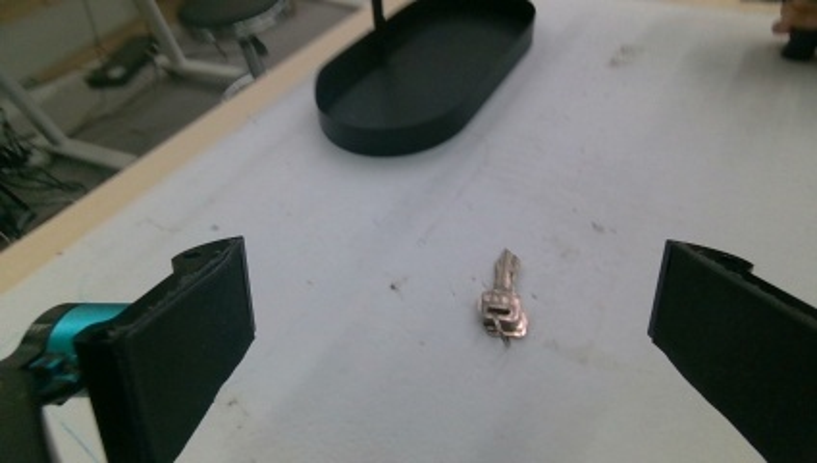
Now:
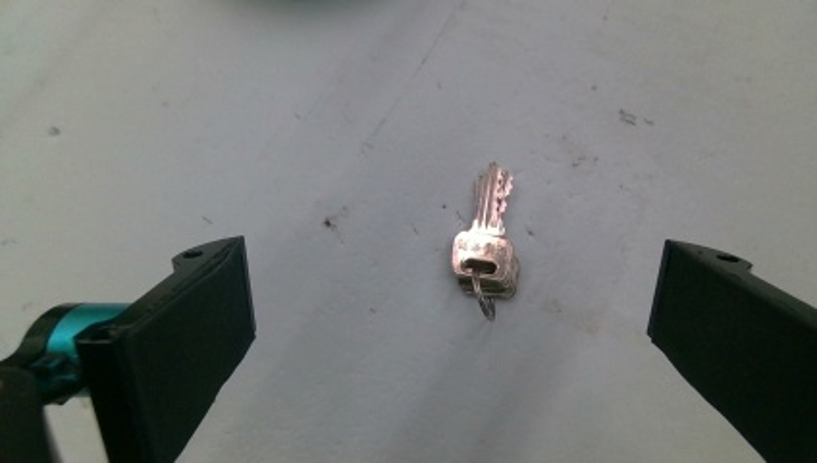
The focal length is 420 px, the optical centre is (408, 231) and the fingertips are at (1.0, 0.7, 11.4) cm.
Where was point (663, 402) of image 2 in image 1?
[642, 414]
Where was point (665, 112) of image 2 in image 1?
[624, 225]
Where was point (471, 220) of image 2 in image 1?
[492, 286]
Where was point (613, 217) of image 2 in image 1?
[593, 287]
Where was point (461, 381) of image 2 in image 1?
[486, 393]
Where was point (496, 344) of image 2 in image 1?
[511, 369]
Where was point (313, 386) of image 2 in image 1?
[375, 394]
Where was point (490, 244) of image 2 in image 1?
[505, 297]
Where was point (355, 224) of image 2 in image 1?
[412, 288]
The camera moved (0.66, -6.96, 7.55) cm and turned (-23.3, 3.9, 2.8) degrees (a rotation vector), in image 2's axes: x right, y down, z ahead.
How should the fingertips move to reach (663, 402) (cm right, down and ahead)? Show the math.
Same point in image 1: (642, 414)
Lens distortion: small
Corrected for the turn = (642, 414) rotated by (23.3, -3.9, -2.8) degrees = (593, 221)
Parallax in y = 221 - 402 = -181 px
Pixels from centre = 221 - 231 = -10 px
Depth = (focal length · move down - pixels from centre · move ahead) / parallax = (420 · (-6.96) - (-10) · 7.55) / (-181) = (-2923.2 - (-75.5)) / (-181) = -2847.7 / (-181) = 15.7 cm
Right of the camera ≈ 9.7 cm
Down from the camera ≈ 6.5 cm
Offset = (right, down, depth) - fingertips = (9.7, 6.5, 15.7) - (1.0, 0.7, 11.4) = (8.7, 5.8, 4.3) cm
Between the fingers? no
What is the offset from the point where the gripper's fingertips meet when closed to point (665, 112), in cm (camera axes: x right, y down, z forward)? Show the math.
Same point in image 1: (624, 225)
Lens distortion: small
Corrected for the turn = (624, 225) rotated by (23.3, -3.9, -2.8) degrees = (603, 35)
Parallax in y = 35 - 112 = -77 px
Pixels from centre = 35 - 231 = -196 px
Depth = (focal length · move down - pixels from centre · move ahead) / parallax = (420 · (-6.96) - (-196) · 7.55) / (-77) = (-2923.2 - (-1479.8)) / (-77) = -1443.4 / (-77) = 18.7 cm
Right of the camera ≈ 11.6 cm
Down from the camera ≈ -5.3 cm
Offset = (right, down, depth) - fingertips = (11.6, -5.3, 18.7) - (1.0, 0.7, 11.4) = (10.6, -6.0, 7.3) cm
Between the fingers? no
